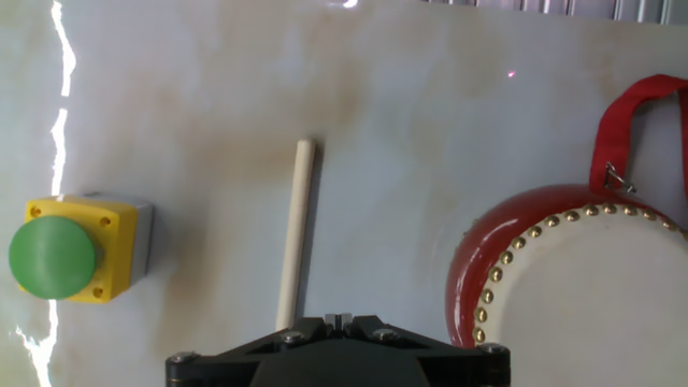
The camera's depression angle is 85°.
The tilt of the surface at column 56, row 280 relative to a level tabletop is 10°.
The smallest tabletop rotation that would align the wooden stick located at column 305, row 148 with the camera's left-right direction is 83°.
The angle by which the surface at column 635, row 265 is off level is 4°.
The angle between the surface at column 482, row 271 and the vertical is 2°.
